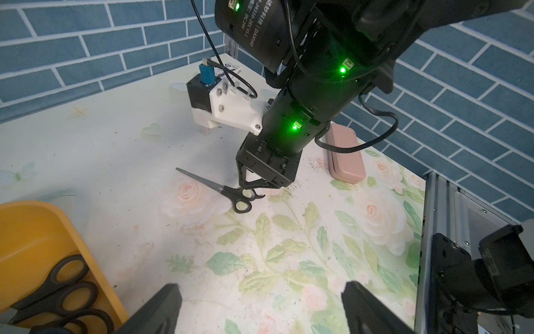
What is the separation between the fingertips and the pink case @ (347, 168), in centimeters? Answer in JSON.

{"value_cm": 35.1}

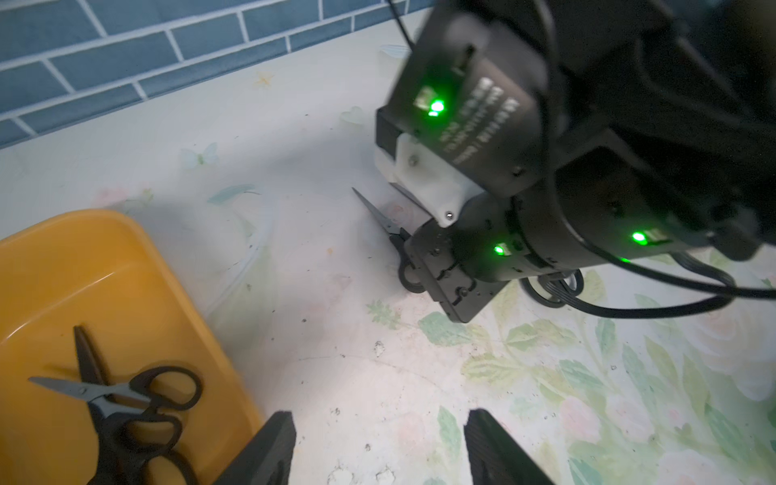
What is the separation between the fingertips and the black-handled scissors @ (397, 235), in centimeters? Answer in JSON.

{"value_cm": 20.8}

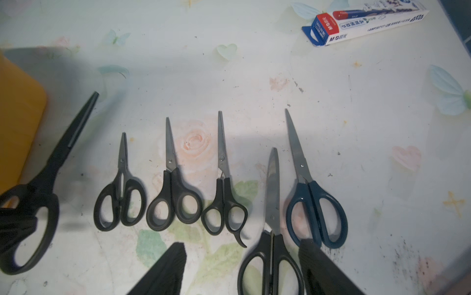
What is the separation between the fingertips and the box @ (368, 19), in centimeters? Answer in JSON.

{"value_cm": 38.2}

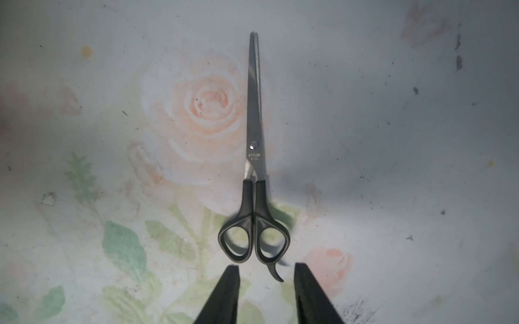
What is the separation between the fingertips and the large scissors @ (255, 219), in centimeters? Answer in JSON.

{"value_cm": 4.8}

